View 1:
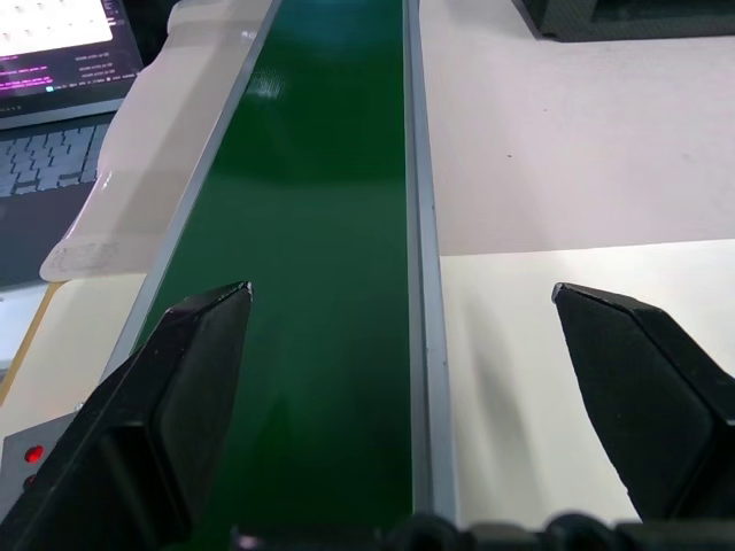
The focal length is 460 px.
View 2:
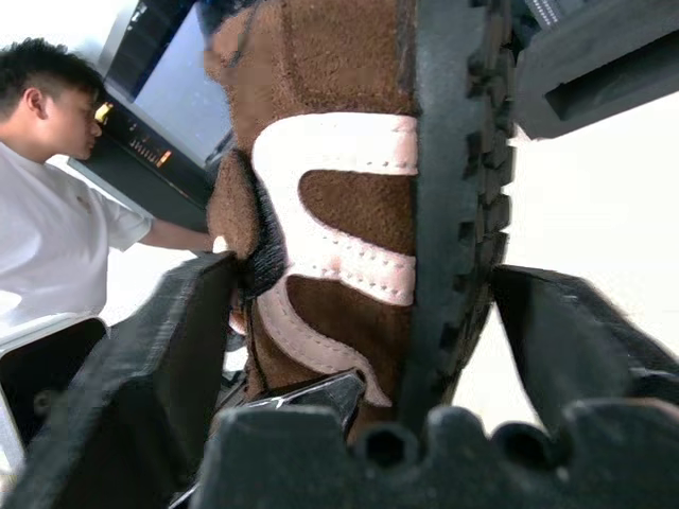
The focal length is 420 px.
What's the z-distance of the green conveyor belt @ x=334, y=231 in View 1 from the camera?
14.2 cm
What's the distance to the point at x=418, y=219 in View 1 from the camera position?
14.7 cm
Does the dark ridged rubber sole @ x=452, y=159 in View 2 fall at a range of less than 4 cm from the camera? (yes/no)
No
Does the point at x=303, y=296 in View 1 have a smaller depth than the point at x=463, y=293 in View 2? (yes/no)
No
